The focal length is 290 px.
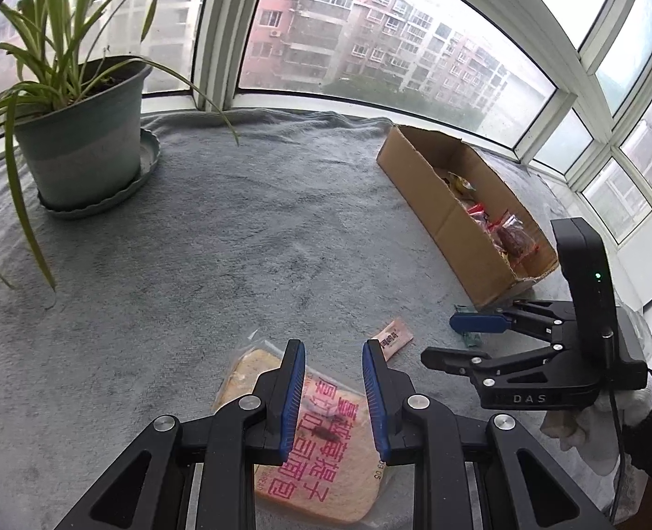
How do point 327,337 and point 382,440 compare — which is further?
point 327,337

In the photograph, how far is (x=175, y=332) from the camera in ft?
0.572

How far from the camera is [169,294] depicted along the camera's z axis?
18.8 cm

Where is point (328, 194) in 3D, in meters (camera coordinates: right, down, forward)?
(0.002, -0.077, 0.306)

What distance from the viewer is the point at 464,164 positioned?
42.2cm

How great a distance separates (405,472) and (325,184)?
0.291 metres

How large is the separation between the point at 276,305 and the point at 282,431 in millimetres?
145

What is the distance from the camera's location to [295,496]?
0.354ft

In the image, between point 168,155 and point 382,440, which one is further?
point 168,155

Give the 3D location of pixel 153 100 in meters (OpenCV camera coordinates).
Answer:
(-0.247, -0.236, 0.304)

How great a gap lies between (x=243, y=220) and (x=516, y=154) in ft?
2.960

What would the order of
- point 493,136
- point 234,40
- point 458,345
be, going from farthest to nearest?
point 493,136, point 234,40, point 458,345

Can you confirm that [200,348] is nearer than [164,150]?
Yes

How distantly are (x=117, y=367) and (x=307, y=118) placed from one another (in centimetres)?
40.4

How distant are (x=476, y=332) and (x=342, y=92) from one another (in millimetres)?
431

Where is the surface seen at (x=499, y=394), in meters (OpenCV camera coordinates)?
(0.101, 0.075, 0.132)

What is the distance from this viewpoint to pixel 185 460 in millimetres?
61

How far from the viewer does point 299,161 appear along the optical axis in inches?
13.05

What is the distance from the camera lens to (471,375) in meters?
0.163

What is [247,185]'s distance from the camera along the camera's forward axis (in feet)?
0.913

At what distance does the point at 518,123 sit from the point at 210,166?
2.780 feet

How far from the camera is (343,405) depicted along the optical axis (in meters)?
0.148

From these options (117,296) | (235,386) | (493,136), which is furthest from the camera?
(493,136)
